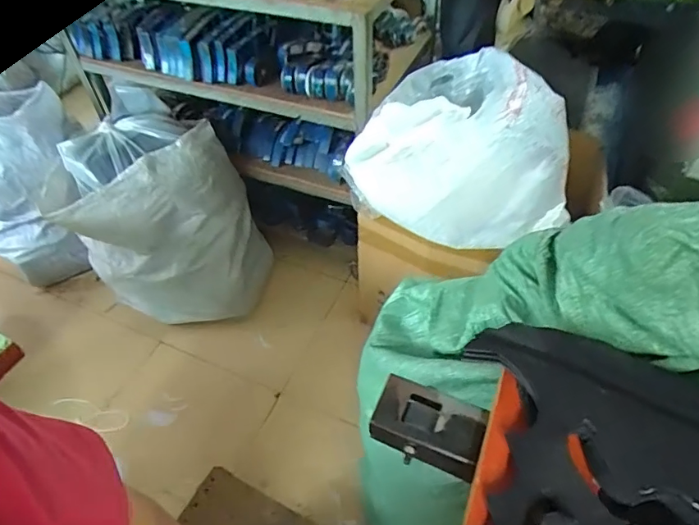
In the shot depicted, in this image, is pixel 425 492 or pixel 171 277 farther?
pixel 171 277

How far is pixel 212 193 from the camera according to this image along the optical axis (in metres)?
1.45

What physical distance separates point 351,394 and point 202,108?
1008 millimetres

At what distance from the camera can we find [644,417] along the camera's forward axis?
42.1cm

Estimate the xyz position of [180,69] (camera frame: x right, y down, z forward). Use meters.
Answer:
(-0.463, -0.530, 1.344)

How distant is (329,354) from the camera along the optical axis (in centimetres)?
161.9

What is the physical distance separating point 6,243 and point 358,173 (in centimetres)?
120.0

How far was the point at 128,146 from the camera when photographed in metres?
1.35

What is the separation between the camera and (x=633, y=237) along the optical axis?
0.45 meters

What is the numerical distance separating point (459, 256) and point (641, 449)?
2.759 feet

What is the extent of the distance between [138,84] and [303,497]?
1298mm

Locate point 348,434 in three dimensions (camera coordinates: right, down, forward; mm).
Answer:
(-4, 542, 1543)

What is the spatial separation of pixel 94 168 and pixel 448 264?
97.8cm

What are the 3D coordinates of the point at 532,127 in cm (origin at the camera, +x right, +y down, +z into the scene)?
(42.1, -31.1, 112.9)

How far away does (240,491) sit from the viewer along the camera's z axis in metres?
1.27

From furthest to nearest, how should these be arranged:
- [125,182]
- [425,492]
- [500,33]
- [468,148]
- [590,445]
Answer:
[500,33]
[125,182]
[468,148]
[425,492]
[590,445]

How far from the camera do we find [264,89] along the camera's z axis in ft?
4.12

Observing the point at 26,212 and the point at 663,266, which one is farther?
the point at 26,212

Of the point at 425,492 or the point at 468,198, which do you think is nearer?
the point at 425,492

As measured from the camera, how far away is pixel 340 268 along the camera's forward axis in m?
1.78

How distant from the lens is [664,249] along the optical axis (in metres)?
0.43

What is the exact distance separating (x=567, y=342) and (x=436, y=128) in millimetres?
675

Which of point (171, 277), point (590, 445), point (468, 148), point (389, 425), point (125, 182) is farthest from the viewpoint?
point (171, 277)
